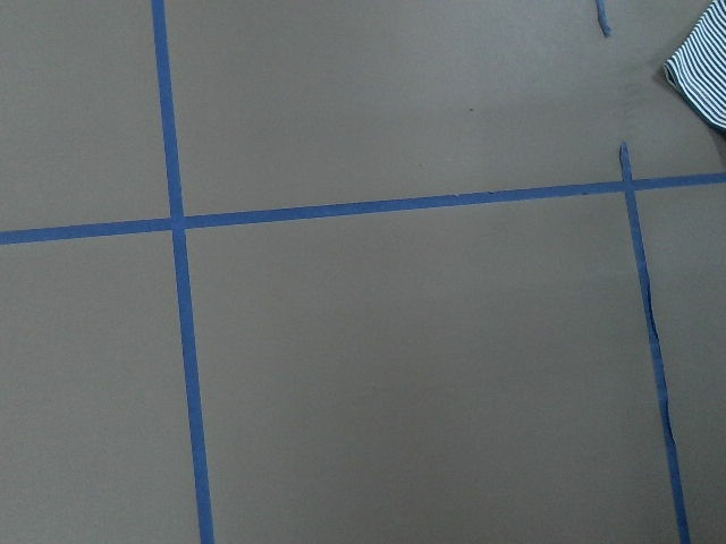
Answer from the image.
Q1. which one is more distant point <539, 86> or point <295, 461>
A1. Point <539, 86> is further.

Q2. what's the real distance point <90, 53> to point <340, 372>
Answer in metres.
A2. ~0.33 m

Q3. does point <685, 232> exceed 0.3 m in distance from the camera
A3. Yes.

